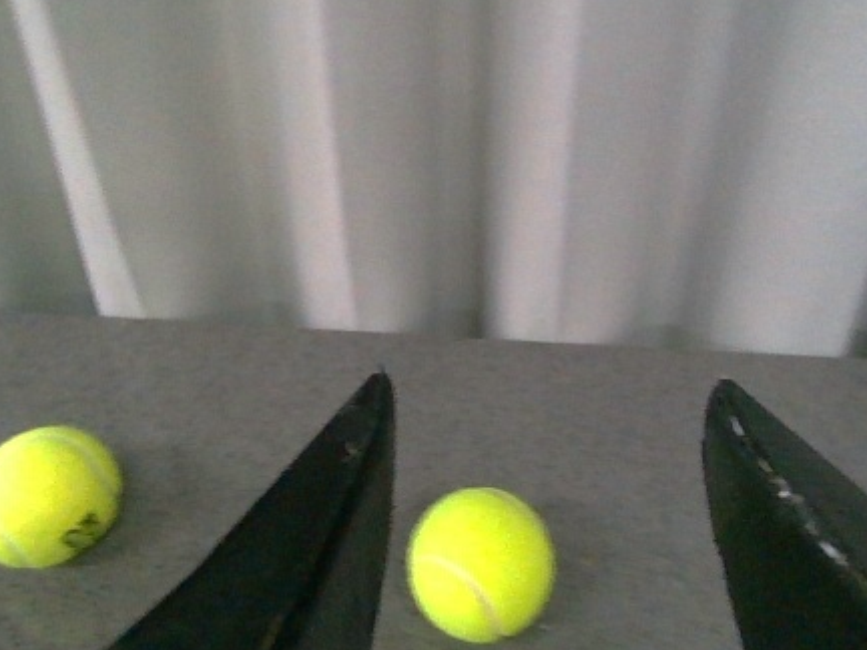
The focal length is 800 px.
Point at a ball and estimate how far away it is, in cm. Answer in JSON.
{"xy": [482, 564], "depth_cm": 35.0}
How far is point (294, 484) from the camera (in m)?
0.078
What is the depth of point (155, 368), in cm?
54.9
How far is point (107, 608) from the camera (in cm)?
39.0
